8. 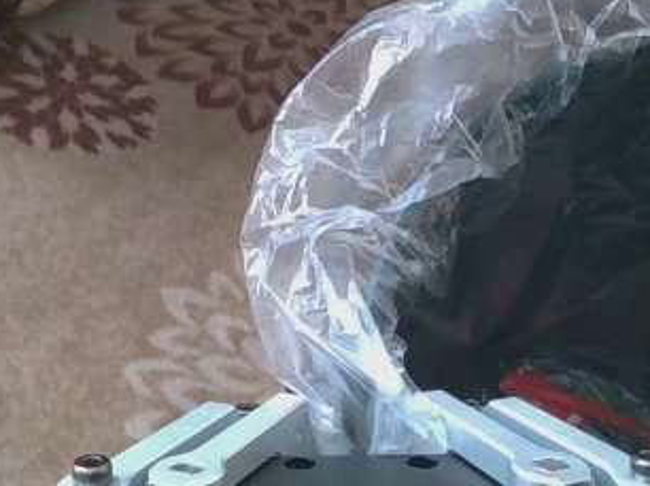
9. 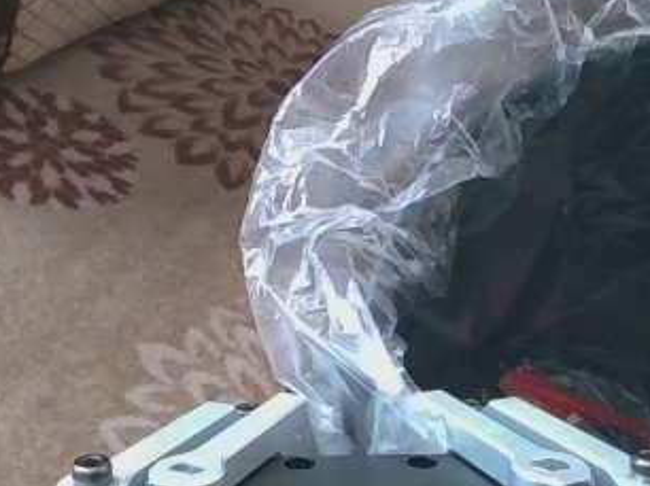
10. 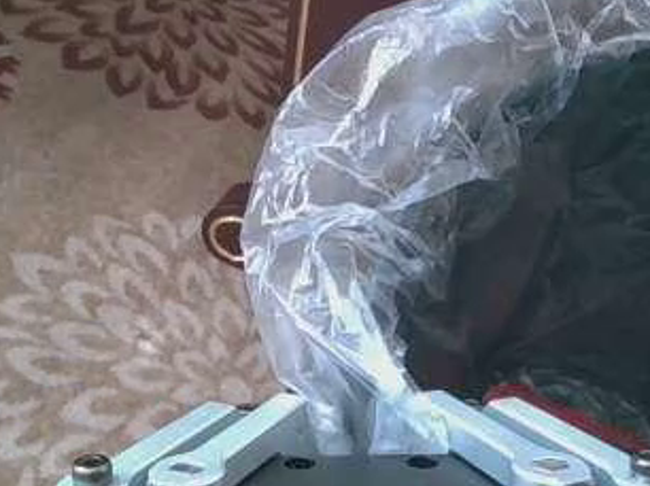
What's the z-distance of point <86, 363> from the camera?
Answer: 69.8 cm.
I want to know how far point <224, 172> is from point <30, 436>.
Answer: About 40.6 cm apart.
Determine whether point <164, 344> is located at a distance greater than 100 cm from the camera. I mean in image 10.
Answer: no
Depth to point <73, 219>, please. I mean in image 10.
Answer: 79.9 cm or so.
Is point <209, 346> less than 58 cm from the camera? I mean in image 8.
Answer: no
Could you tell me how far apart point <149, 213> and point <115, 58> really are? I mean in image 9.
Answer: 31.2 cm or so.
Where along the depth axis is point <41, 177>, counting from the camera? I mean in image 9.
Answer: I'd estimate 89.8 cm.
